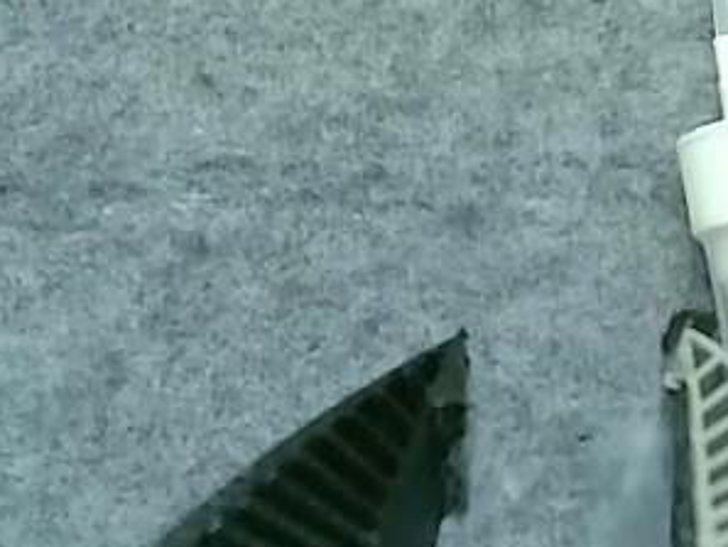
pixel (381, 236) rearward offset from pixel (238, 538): 10 centimeters
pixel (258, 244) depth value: 21 centimeters
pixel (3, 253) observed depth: 22 centimeters
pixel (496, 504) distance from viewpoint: 19 centimeters
